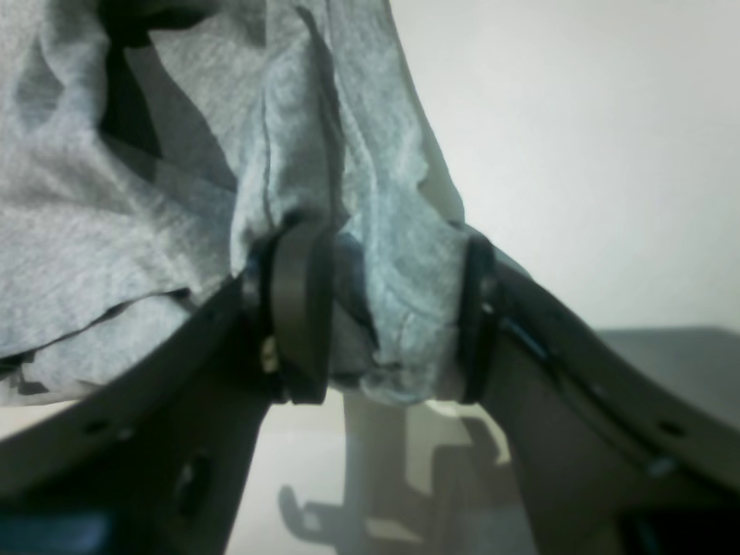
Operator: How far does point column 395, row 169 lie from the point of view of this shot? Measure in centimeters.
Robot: 10.7
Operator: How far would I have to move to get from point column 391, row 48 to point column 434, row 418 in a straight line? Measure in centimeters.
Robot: 10.2
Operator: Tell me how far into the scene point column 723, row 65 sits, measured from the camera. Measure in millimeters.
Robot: 89
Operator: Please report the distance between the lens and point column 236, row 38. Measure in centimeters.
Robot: 13.0
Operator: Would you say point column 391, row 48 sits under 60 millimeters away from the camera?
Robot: no
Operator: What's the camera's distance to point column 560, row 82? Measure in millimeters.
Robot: 103
